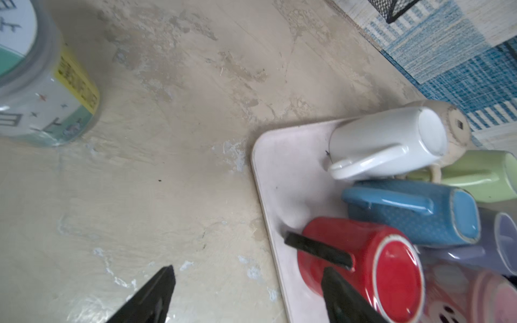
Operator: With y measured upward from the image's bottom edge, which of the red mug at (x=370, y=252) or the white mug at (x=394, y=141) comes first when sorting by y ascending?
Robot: the red mug
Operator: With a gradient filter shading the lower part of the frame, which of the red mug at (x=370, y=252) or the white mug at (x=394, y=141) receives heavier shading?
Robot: the red mug
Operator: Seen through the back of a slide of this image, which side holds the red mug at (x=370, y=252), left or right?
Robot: left
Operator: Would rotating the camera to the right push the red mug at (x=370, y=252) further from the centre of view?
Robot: no
